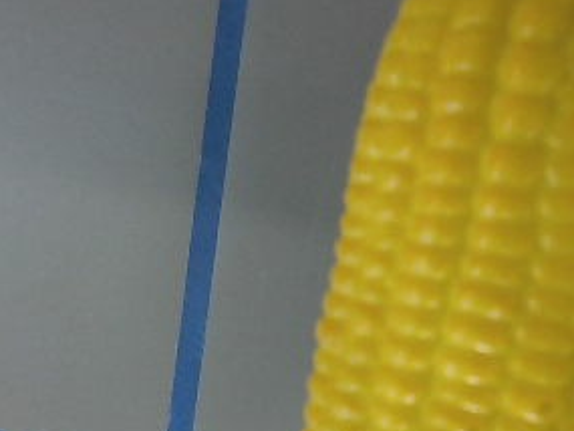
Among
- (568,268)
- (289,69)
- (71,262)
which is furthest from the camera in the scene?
(71,262)

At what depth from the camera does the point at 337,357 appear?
0.13 meters

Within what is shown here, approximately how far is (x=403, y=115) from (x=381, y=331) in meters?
0.03

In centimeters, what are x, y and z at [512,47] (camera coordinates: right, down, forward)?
(3.0, -2.2, 12.3)

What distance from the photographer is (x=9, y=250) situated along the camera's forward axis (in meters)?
0.35

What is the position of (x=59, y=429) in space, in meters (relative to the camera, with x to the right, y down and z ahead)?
(-0.086, 0.081, 0.355)

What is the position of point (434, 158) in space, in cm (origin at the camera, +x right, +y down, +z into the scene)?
(2.0, -0.8, 12.4)

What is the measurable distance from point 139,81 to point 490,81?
8.75 inches

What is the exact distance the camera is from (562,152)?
118 millimetres

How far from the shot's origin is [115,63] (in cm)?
33.1

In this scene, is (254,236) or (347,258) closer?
(347,258)

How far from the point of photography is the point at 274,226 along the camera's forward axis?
322 mm

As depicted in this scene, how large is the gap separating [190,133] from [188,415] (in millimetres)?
102

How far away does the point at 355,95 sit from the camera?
1.015 ft

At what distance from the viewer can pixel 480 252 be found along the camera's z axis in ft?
0.40

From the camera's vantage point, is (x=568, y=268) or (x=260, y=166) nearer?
(x=568, y=268)

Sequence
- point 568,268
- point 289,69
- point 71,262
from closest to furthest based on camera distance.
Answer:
1. point 568,268
2. point 289,69
3. point 71,262

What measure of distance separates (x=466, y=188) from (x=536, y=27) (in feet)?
0.08

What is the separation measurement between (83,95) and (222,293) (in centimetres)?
8.4

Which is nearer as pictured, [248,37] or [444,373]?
[444,373]

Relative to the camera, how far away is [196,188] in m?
0.33

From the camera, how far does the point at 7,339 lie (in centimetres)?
35.6

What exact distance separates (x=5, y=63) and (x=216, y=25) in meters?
0.08
